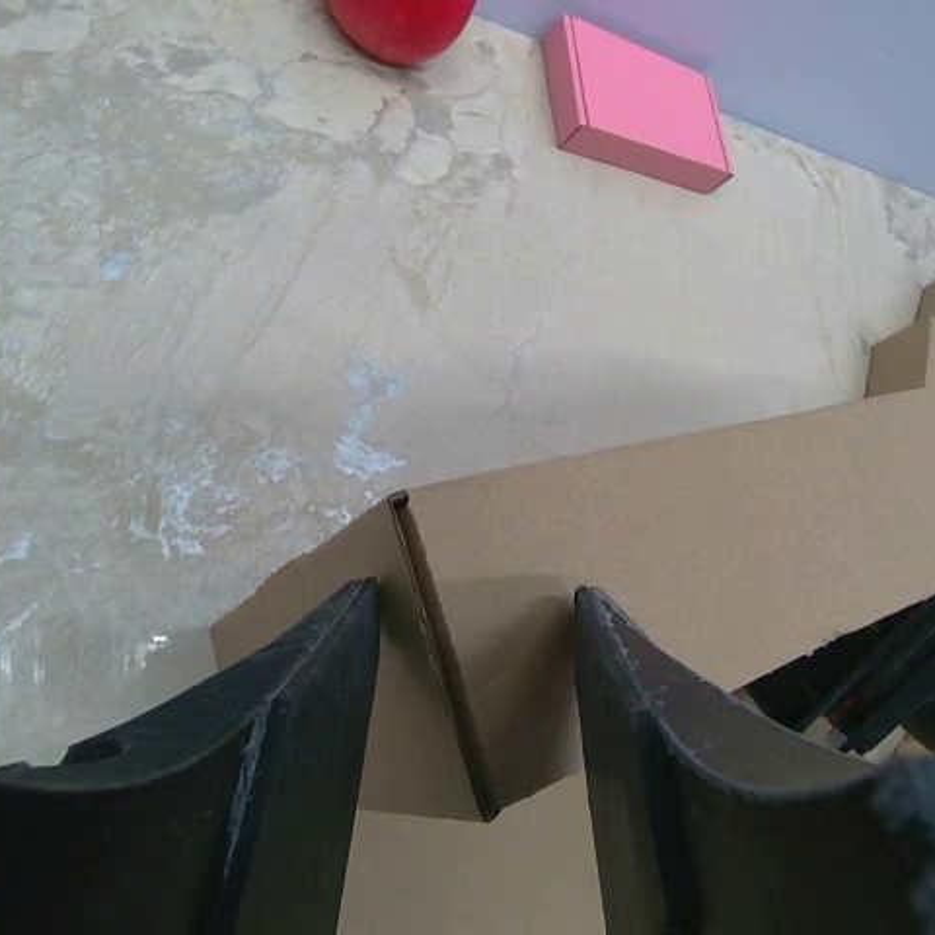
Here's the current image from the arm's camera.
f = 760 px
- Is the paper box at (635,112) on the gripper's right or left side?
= right
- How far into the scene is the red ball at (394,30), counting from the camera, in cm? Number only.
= 37.3
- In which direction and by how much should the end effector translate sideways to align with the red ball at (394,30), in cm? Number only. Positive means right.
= -5.0
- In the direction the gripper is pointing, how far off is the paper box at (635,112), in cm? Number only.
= 40.1
